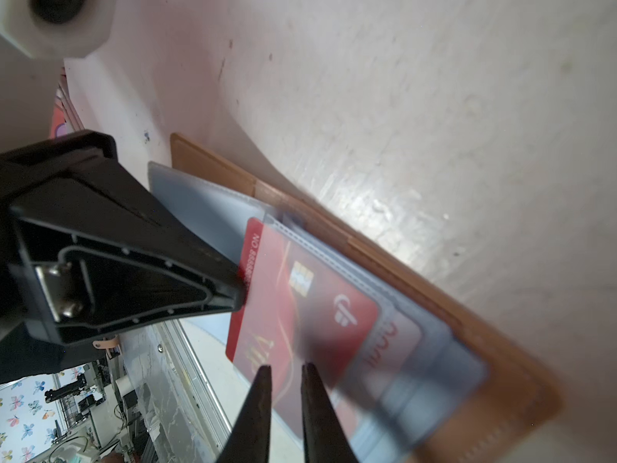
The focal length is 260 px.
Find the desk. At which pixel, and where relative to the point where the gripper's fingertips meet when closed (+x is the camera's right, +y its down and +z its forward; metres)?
(452,120), offset (0.040, -0.073, -0.035)

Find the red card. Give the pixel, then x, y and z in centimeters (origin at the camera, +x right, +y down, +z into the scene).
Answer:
[292,309], at (-0.7, 2.7, 9.7)

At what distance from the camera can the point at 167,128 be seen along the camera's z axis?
156mm

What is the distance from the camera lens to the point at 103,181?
0.316 ft

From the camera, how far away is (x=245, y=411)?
0.069 meters

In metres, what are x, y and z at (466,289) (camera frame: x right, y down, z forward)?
(0.039, 0.013, 0.068)

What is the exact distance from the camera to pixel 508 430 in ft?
0.225

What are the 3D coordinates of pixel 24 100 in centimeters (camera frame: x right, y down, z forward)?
(-10.3, -4.5, 8.5)

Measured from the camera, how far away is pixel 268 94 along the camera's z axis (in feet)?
0.300

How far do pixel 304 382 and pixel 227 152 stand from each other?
9.5 centimetres

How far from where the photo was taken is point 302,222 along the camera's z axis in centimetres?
9.7

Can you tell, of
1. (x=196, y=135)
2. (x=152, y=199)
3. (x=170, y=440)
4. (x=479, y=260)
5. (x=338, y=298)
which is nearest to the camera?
(x=479, y=260)

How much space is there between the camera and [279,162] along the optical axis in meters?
0.098

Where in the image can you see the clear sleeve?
(423, 373)

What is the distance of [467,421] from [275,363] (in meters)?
0.069

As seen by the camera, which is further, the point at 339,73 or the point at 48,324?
the point at 48,324

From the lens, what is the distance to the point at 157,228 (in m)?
0.098

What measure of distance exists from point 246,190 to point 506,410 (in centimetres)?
10.7

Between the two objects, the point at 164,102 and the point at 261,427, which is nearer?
the point at 261,427

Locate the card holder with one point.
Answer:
(211, 168)

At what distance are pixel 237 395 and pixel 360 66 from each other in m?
0.202
